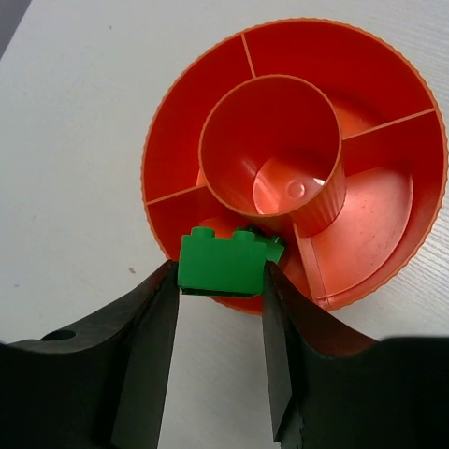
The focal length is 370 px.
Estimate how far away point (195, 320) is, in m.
0.28
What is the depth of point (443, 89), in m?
0.25
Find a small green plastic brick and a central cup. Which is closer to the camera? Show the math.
Small green plastic brick: at (216, 267), depth ≈ 13.2 cm
Central cup: at (270, 164), depth ≈ 24.8 cm
Depths: 13.2 < 24.8
Answer: small green plastic brick
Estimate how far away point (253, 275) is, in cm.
13.4
